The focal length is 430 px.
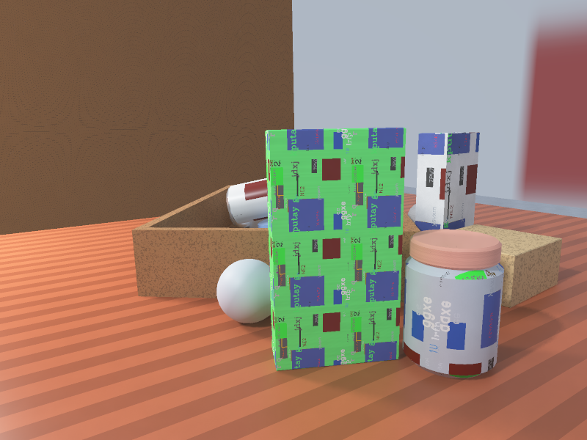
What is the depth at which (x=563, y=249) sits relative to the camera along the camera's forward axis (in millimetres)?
617

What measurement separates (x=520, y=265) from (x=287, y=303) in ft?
0.83

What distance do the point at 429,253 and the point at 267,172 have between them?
0.419 ft

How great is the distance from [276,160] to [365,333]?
145 millimetres

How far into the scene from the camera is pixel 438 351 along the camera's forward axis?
0.969ft

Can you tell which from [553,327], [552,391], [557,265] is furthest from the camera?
[557,265]

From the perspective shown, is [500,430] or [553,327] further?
[553,327]

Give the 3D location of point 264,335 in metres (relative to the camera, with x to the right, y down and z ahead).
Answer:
(-0.025, 0.101, 0.371)

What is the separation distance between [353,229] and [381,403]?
11.6 cm

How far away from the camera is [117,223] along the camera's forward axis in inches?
34.22

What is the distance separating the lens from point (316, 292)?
0.31 metres

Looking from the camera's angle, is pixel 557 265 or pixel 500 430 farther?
pixel 557 265

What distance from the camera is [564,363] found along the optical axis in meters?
0.32

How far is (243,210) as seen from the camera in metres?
0.55

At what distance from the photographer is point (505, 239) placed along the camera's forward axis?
0.47 m

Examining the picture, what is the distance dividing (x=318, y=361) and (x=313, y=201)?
12.1 cm

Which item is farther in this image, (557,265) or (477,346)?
(557,265)

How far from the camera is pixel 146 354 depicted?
0.34 meters

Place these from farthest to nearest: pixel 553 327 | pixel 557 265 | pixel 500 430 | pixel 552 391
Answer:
pixel 557 265 → pixel 553 327 → pixel 552 391 → pixel 500 430

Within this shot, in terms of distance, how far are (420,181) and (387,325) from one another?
278 mm

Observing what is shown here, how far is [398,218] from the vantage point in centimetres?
30.4

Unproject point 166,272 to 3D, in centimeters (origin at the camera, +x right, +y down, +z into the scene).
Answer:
(-13.7, 5.7, 45.8)

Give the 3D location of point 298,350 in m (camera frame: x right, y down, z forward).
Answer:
(0.004, 0.096, 0.313)
